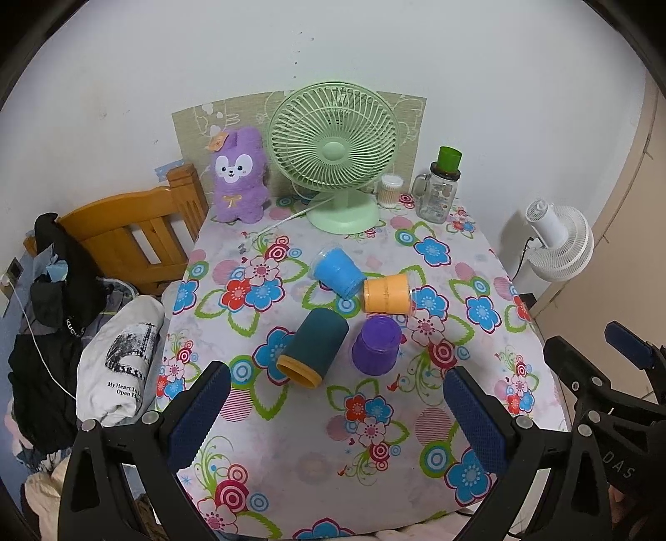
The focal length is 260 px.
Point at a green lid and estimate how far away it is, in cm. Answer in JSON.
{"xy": [449, 156], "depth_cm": 46.5}
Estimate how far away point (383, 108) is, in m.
0.32
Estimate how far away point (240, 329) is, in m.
0.41
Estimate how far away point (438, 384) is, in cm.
35.9
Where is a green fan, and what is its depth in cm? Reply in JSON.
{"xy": [331, 134], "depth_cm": 34.1}
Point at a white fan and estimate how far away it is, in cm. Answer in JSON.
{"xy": [549, 222], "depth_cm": 56.8}
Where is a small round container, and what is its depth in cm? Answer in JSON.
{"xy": [378, 341], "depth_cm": 32.1}
